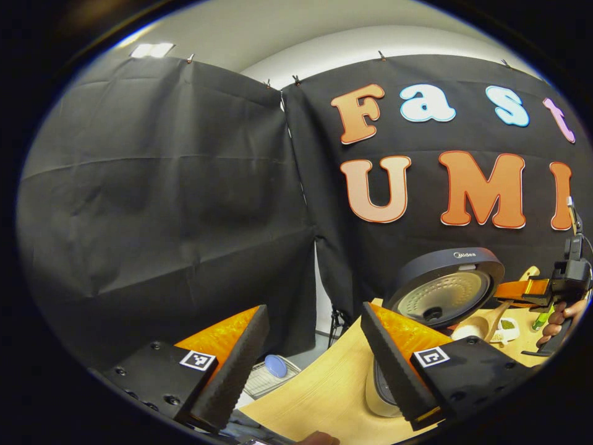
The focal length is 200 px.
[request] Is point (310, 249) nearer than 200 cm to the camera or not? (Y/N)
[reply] Y
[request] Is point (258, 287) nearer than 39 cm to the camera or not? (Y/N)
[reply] N
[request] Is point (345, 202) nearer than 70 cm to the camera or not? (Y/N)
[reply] N
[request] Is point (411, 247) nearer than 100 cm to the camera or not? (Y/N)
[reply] Y
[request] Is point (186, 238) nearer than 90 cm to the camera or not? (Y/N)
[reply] Y
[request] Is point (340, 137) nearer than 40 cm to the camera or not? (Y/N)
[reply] N
